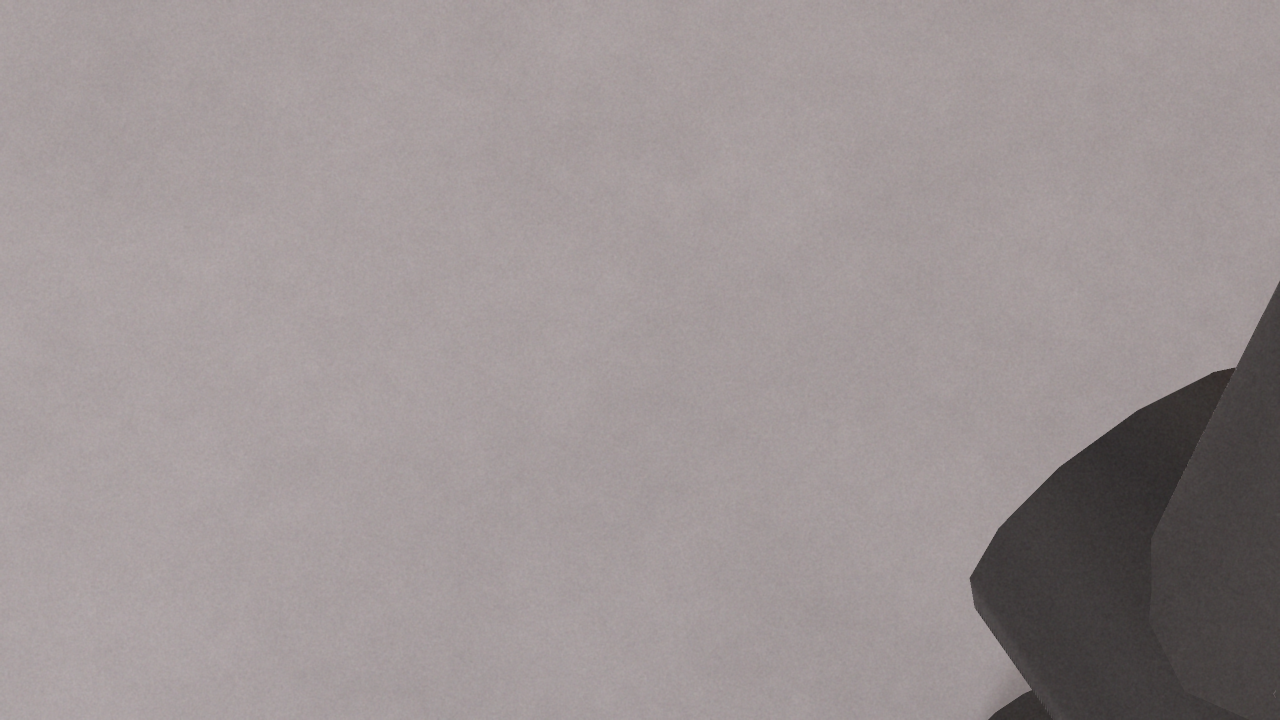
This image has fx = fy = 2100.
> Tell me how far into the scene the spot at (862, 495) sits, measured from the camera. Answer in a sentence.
The range from the camera to the spot at (862, 495) is 64.1 centimetres.
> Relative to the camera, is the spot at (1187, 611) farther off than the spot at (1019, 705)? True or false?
False
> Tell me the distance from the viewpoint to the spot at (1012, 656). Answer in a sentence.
In this image, the depth of the spot at (1012, 656) is roughly 45.3 centimetres.
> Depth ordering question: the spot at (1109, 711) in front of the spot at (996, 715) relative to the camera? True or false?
True
